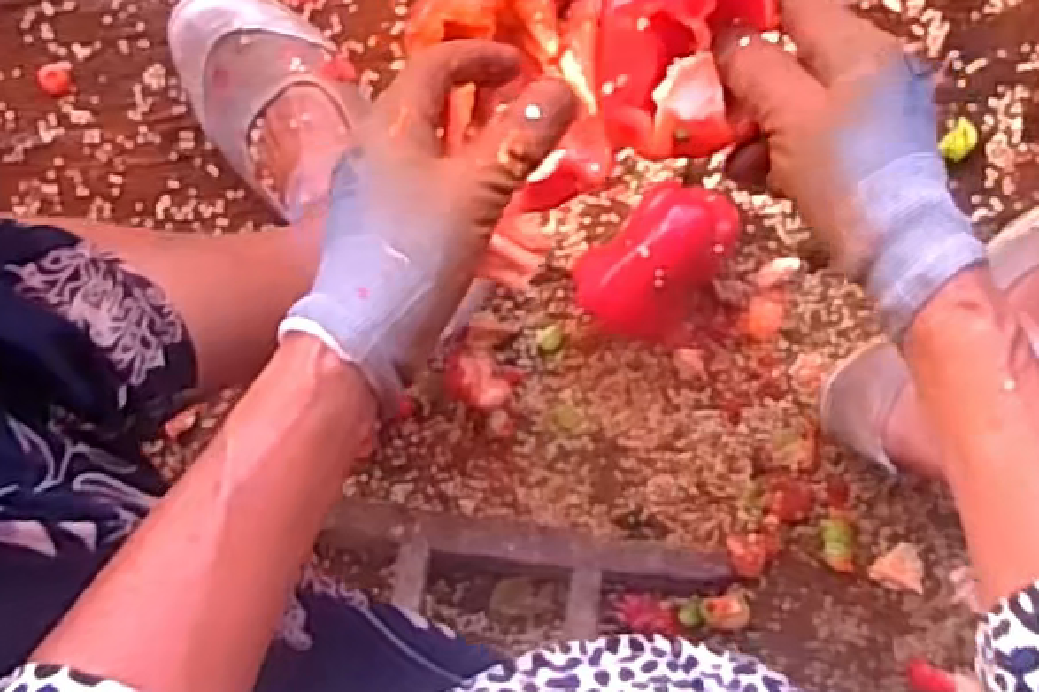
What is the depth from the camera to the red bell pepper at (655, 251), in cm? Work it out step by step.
Opposite edges: (593, 326), (725, 194)
Real size parallel to the image plane ≈ 11.2 cm
Apparent size = √((725 - 593)² + (326 - 194)²) = 187 px
Focal length ≈ 1100 px
Distance from the camera = focal length × real size / apparent size = 1100 × 11.2 / 187 = 65.9 cm
